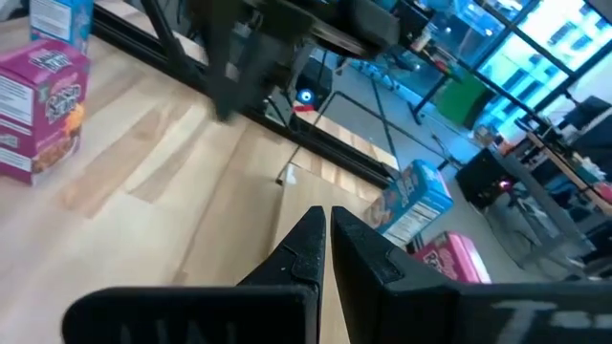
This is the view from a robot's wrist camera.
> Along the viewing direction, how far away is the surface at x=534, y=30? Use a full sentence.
Relative to the camera, the surface at x=534, y=30 sits at a depth of 364.8cm.
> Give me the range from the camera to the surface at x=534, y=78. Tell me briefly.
The depth of the surface at x=534, y=78 is 382.3cm.
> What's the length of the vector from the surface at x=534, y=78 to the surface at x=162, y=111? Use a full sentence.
The straight-line distance between the surface at x=534, y=78 and the surface at x=162, y=111 is 465.0cm.
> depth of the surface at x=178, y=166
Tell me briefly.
The camera is separated from the surface at x=178, y=166 by 42.7cm.
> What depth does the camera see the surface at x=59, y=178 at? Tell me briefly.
The surface at x=59, y=178 lies at roughly 32.7cm from the camera.
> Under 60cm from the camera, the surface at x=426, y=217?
Yep.
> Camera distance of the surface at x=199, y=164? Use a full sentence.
Relative to the camera, the surface at x=199, y=164 sits at a depth of 45.0cm.
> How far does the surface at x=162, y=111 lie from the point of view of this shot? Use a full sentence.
As far as I can tell, the surface at x=162, y=111 is 49.2cm from the camera.
